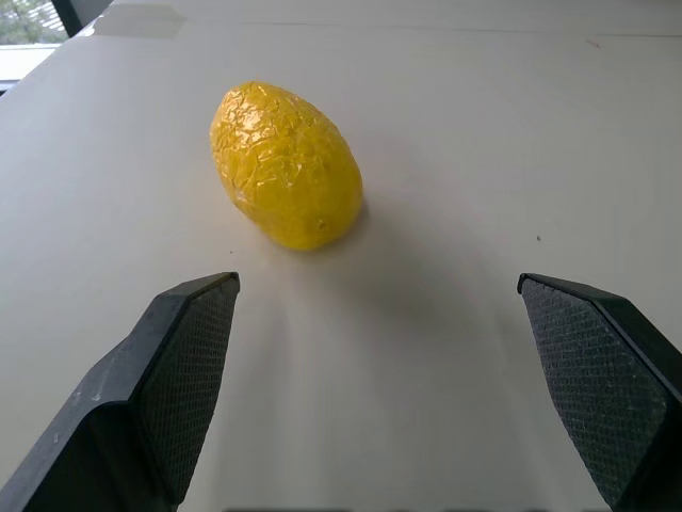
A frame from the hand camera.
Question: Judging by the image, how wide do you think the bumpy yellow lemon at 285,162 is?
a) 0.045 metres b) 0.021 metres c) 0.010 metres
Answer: a

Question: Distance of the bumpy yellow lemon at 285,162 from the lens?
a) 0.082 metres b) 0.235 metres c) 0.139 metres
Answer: c

